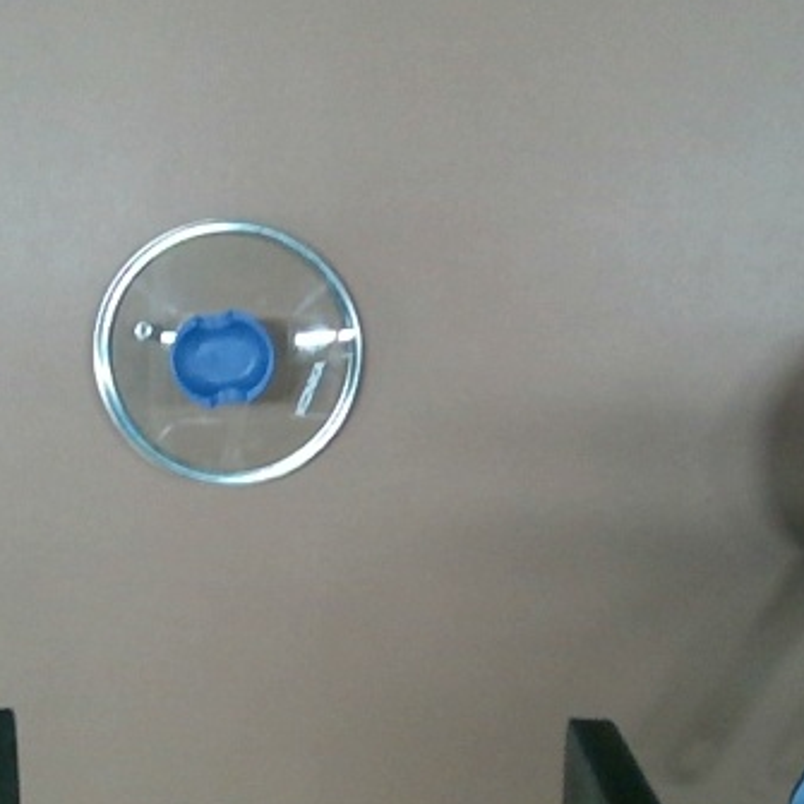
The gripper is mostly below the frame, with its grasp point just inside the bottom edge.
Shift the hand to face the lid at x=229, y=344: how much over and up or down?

Relative to where the gripper currently aims, the lid at x=229, y=344 lies 63 millimetres left and 73 millimetres up.

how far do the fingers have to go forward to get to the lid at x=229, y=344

Along the tool axis, the lid at x=229, y=344 sits beyond the tool tip by 402 millimetres.

